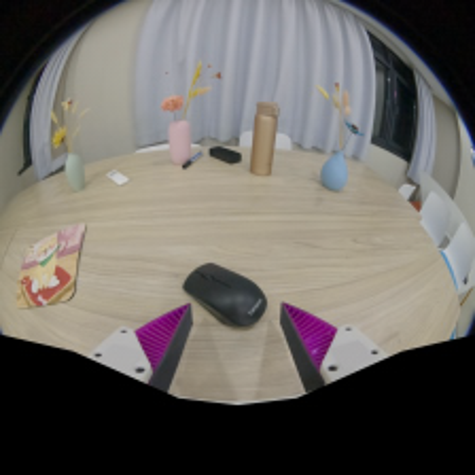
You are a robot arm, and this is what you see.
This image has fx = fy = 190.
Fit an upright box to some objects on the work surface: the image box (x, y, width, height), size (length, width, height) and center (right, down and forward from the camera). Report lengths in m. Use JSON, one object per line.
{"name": "black computer mouse", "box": [182, 263, 85, 64], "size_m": [0.100, 0.054, 0.035], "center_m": [-0.016, 0.070, 0.216]}

